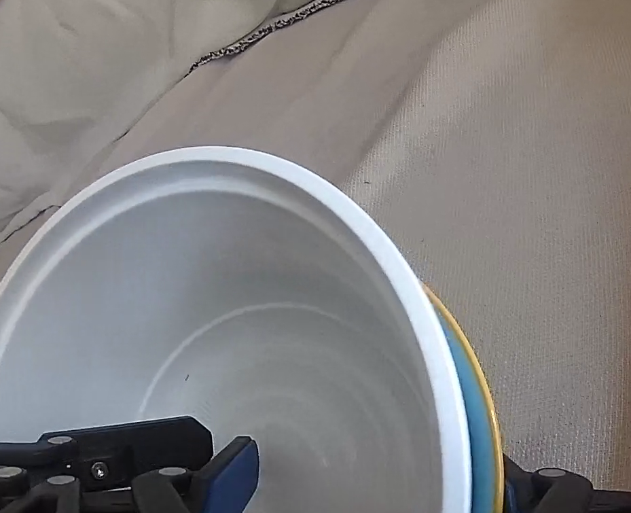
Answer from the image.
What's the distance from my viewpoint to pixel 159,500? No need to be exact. Looks like 0.08 meters.
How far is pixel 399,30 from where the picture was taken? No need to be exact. Its depth is about 0.32 meters.
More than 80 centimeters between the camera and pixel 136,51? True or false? false
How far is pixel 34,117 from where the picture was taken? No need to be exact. 0.67 meters or so.
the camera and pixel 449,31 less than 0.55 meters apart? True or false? true
